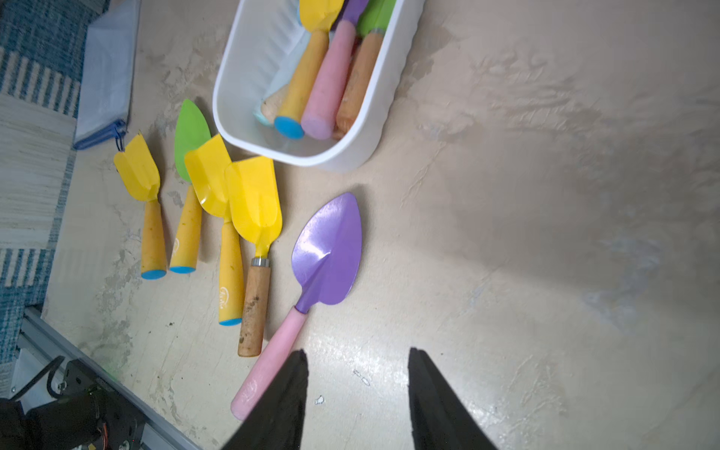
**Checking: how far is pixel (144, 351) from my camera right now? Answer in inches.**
Approximately 13.7 inches.

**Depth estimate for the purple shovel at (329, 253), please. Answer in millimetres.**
Approximately 248 millimetres.

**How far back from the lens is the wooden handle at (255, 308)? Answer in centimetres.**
Roughly 25.3 centimetres from the viewpoint.

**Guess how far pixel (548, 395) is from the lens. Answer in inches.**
Around 6.9 inches.

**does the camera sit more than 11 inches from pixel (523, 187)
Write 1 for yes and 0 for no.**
0

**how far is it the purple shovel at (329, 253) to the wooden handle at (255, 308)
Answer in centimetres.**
About 9.0 centimetres, straight-line.

